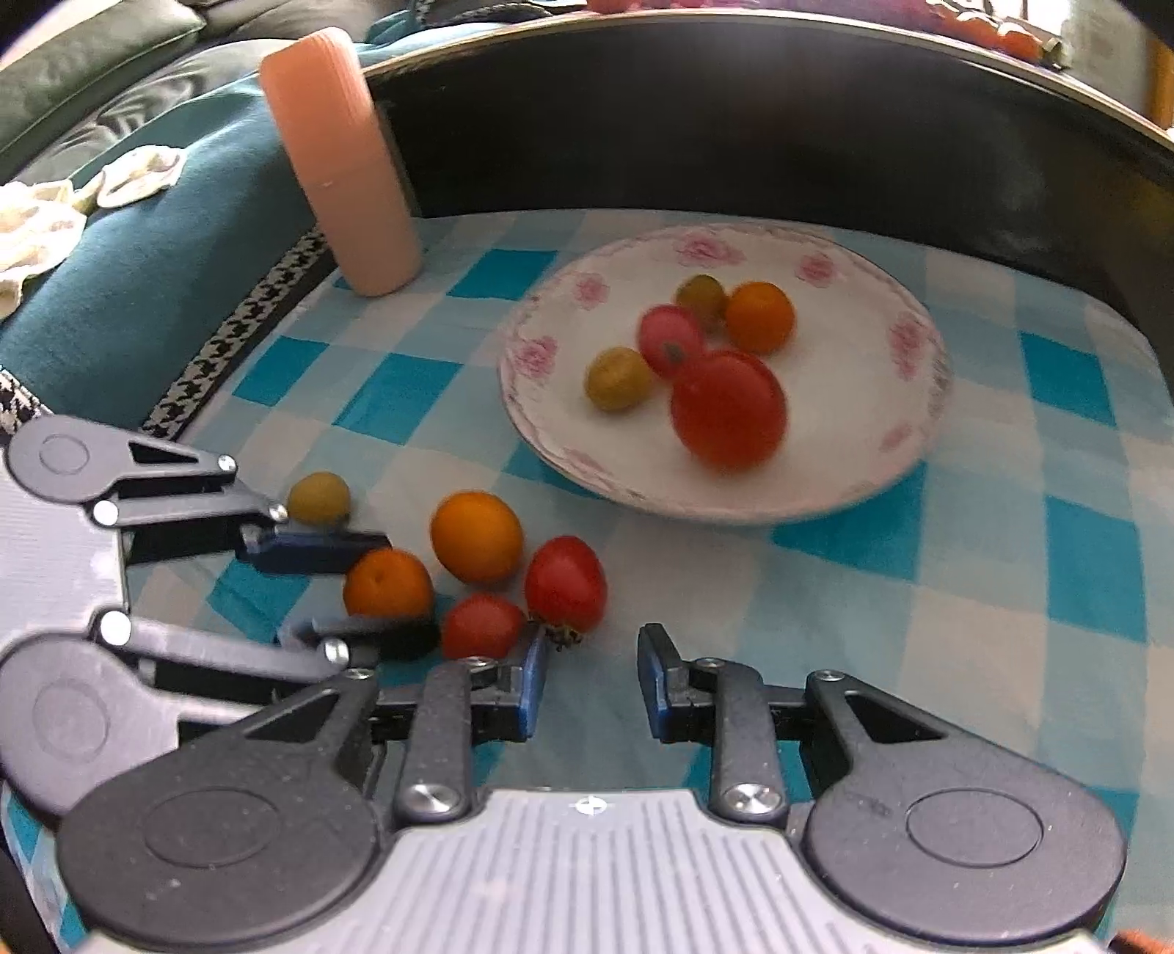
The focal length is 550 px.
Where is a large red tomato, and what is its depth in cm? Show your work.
Position in the image: (727, 405)
Opposite edges: (728, 350), (728, 470)
Apparent size = 470 − 350 = 120 px
Physical size ≈ 4.1 cm
Distance from the camera = focal length × physical size / apparent size = 550 × 4.1 / 120 = 18.8 cm
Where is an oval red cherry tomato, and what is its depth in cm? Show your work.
Position in the image: (564, 577)
Opposite edges: (535, 552), (598, 622)
Apparent size = √((598 − 535)² + (622 − 552)²) = 94 px
Physical size ≈ 2.9 cm
Distance from the camera = focal length × physical size / apparent size = 550 × 2.9 / 94 = 17.0 cm
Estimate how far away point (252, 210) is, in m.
0.277
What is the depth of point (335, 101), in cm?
21.7
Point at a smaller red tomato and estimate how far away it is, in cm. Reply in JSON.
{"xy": [670, 336], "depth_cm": 20.9}
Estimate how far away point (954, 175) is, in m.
0.206
